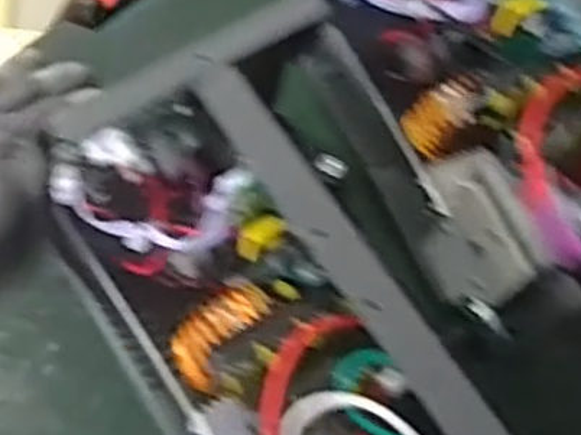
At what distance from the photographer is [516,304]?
462 mm

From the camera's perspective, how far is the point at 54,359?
0.48 m

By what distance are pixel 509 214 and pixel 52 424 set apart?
24.9cm

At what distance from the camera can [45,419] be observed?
46.7cm

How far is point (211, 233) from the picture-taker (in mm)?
406

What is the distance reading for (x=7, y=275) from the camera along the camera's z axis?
1.623 feet

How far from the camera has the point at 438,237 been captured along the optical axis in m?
0.51

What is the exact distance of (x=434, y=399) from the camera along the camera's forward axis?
0.35m

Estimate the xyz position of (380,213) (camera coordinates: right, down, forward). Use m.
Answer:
(0.050, -0.003, 0.526)

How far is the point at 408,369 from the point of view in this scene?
359 millimetres

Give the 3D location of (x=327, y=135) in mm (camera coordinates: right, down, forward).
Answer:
(21, -49, 545)

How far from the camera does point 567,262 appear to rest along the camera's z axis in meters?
0.41

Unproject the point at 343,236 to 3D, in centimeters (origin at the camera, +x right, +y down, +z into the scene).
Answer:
(2.1, 0.7, 37.6)
